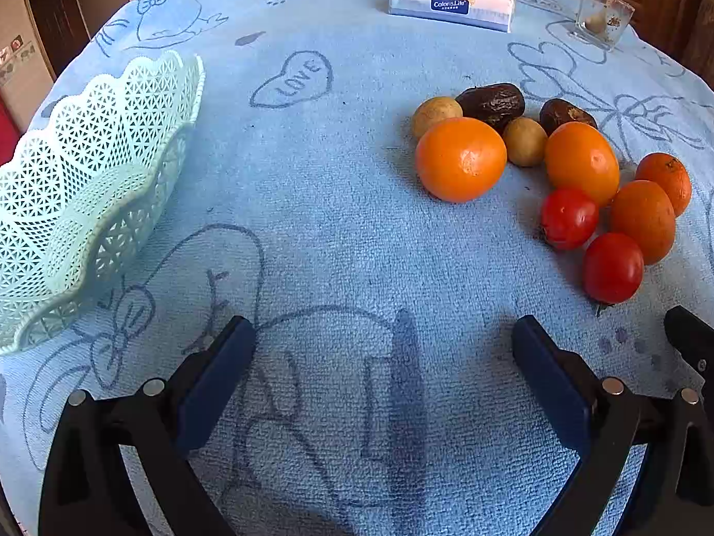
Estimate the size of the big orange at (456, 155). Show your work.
Actual size: about 3.5 cm
Edge pixels: (429, 128), (489, 188)
Size in the image = sqrt((489 - 429)^2 + (188 - 128)^2) = 85 px
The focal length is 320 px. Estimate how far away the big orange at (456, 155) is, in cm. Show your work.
Depth = focal length * actual size / size in the image = 320 * 3.5 / 85 = 13.2 cm
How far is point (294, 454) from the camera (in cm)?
8.0
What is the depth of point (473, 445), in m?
0.081
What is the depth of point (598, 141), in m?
0.119
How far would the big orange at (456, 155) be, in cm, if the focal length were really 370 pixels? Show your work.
Depth = focal length * actual size / size in the image = 370 * 3.5 / 85 = 15.2 cm
